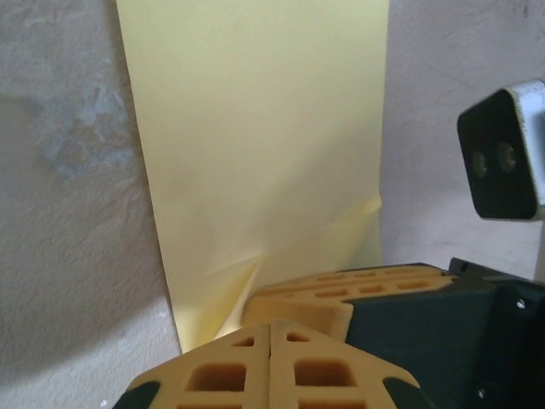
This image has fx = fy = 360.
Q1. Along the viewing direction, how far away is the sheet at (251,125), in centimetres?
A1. 10.4

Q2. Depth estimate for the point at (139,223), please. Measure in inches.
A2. 3.5

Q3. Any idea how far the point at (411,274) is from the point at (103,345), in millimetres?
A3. 97

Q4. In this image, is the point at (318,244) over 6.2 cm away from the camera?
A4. Yes.

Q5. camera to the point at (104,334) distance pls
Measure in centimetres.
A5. 9.1

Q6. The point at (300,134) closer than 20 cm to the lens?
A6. Yes.

